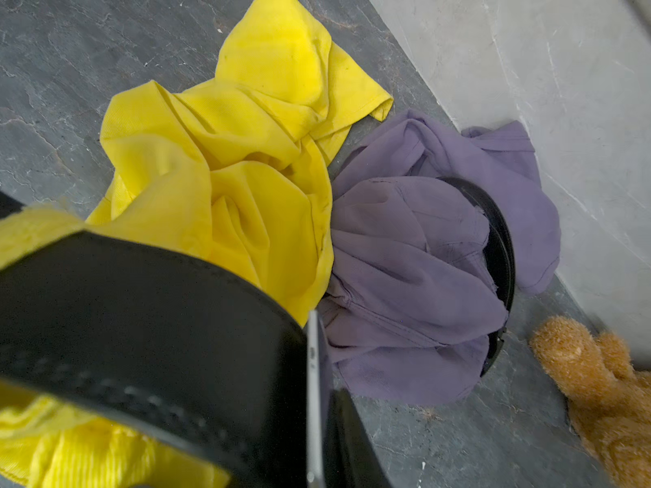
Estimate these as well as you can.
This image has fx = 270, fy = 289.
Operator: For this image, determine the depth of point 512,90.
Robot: 0.417 metres
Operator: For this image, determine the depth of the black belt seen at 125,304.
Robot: 0.056 metres
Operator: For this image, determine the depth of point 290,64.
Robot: 0.338 metres
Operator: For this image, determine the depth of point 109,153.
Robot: 0.218 metres
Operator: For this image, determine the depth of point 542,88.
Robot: 0.391 metres
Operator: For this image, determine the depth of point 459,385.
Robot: 0.311 metres
